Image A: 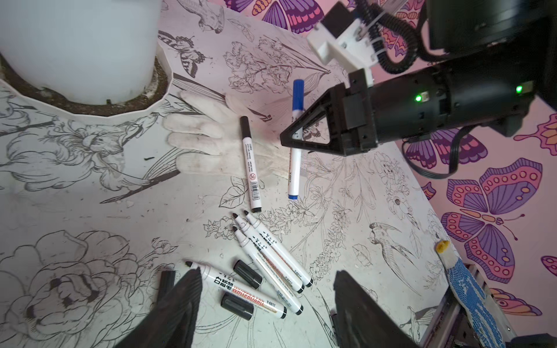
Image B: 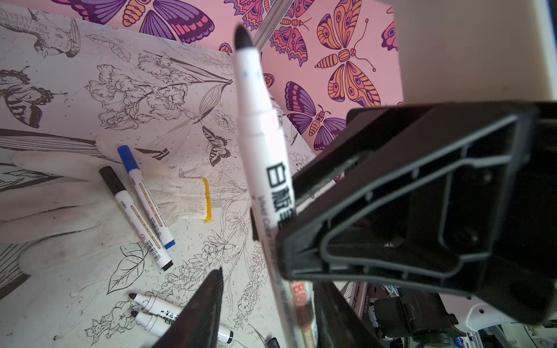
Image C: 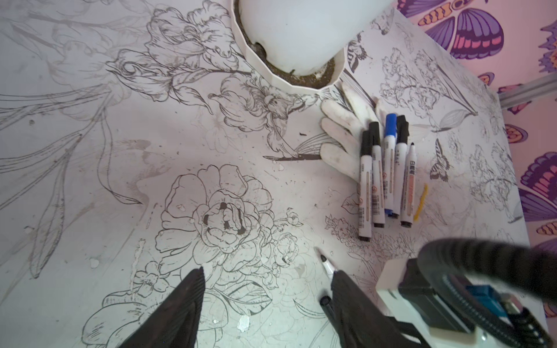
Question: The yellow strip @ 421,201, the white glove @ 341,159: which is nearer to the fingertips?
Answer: The white glove

